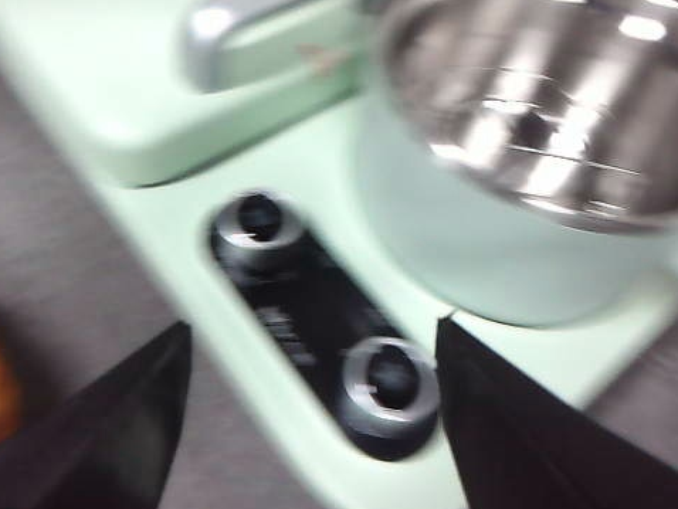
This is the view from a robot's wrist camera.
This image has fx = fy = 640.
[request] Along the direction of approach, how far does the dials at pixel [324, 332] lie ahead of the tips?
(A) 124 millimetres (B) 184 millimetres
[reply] (A)
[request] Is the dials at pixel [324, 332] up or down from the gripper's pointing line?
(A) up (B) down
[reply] (B)
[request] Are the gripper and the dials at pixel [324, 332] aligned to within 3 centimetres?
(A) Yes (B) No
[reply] (B)
